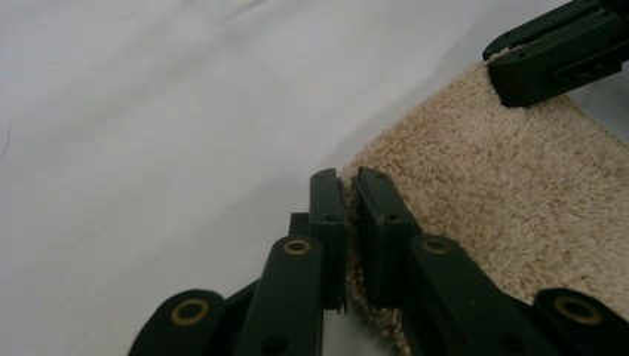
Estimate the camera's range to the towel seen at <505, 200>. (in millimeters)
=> 101 mm.
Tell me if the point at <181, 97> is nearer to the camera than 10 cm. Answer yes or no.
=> No.
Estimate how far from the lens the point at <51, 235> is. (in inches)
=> 3.9 in.
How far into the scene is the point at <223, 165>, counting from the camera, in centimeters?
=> 11.7 cm.
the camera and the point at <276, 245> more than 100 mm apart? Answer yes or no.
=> No.
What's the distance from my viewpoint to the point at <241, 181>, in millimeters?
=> 116 mm.
